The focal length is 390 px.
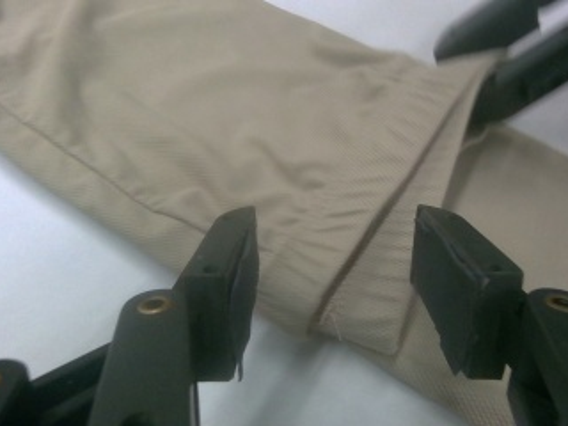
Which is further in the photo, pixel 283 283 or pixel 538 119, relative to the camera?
pixel 538 119

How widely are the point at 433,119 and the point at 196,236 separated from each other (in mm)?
103

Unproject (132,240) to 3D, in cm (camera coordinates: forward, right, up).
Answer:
(13.6, -5.3, -1.0)

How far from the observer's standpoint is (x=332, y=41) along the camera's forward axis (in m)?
0.209

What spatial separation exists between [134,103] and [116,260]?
0.083 m

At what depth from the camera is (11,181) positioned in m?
0.167

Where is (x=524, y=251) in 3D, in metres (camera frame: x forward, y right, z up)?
(0.135, 0.087, -0.014)

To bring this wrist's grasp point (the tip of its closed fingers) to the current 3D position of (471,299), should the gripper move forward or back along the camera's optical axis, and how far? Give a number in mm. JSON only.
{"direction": "back", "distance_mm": 42}

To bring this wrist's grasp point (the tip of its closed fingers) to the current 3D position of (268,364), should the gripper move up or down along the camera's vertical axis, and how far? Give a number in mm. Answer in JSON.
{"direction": "down", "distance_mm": 41}

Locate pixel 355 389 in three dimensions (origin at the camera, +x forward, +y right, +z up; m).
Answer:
(0.107, 0.020, -0.050)

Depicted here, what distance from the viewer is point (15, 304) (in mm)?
134

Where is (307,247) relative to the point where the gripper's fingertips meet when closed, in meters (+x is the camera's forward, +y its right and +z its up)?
(0.002, -0.007, -0.004)

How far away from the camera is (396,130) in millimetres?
156

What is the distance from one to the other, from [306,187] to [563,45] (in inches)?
4.70

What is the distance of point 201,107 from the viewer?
0.184 metres

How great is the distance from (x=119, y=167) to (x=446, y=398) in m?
0.141

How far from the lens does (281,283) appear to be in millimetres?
106

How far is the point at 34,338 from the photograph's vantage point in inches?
5.01

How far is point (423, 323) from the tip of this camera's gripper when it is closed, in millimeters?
34

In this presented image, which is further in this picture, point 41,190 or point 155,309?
point 41,190

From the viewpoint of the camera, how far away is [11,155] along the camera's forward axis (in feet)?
0.561

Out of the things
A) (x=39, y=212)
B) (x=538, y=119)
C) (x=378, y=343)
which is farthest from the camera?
(x=538, y=119)

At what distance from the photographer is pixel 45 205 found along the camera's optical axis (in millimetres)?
159

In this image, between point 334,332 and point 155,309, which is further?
point 334,332

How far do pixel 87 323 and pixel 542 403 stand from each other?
12.7cm

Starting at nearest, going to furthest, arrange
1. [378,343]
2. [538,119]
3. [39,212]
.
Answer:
[378,343] → [39,212] → [538,119]
